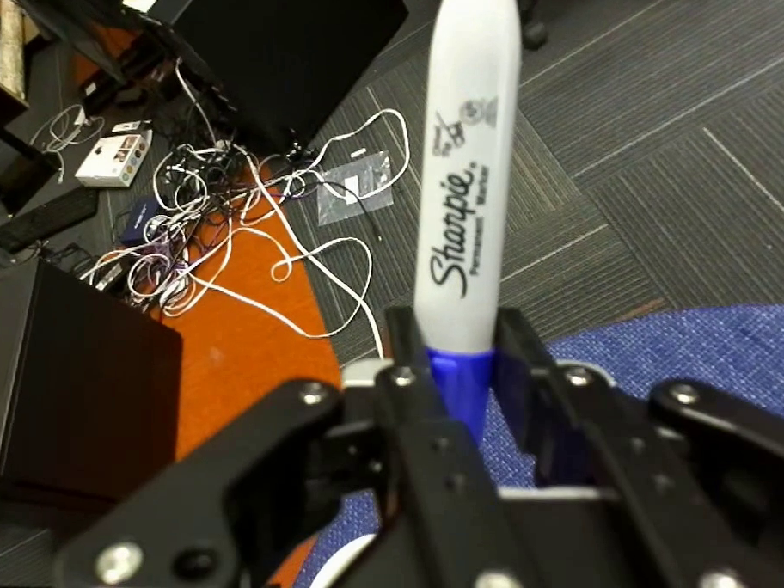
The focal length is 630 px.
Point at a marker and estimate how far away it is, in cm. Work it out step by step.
Position in the image: (469, 167)
Edges: (420, 204), (506, 211)
Span in the image = √((506 − 420)² + (211 − 204)²) = 86 px
True span ≈ 2.1 cm
Distance from the camera = focal length × true span / span in the image = 630 × 2.1 / 86 = 15.4 cm
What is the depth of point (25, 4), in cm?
154.6
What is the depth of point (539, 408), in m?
0.132
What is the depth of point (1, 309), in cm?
112.7
